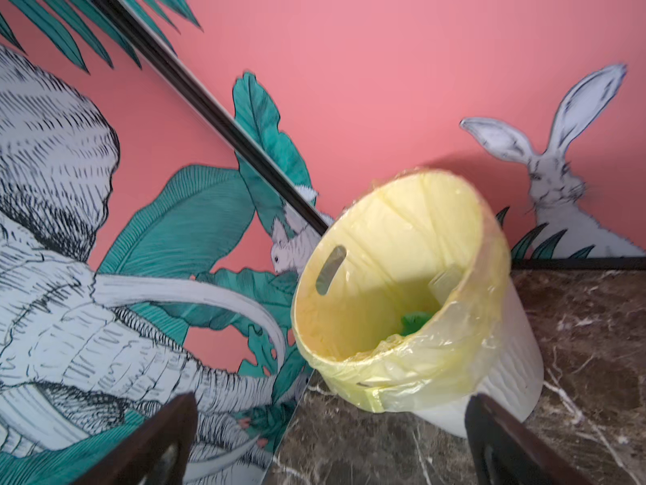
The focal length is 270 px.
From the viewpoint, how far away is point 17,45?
1.543 ft

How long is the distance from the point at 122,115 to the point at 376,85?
490mm

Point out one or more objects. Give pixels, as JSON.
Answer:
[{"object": "green bottle", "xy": [416, 321]}]

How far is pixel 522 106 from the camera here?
352mm

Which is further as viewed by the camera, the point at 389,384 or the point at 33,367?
the point at 33,367

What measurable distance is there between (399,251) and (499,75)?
0.27 meters

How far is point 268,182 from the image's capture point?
729 mm

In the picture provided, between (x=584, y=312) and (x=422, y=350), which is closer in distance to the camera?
(x=422, y=350)

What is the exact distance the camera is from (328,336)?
1.298 ft

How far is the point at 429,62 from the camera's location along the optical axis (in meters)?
0.37

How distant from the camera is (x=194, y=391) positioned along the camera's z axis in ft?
1.93

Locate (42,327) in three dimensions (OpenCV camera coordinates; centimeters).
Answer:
(-46.5, 13.2, 45.8)

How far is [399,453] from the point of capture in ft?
1.48

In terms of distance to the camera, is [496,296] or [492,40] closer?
[496,296]

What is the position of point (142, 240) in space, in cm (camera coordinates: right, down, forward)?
(-35.9, -0.2, 55.1)

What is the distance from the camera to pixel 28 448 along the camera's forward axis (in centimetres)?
43.9

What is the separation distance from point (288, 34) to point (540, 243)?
1.813 ft

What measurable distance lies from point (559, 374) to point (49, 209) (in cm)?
83.7
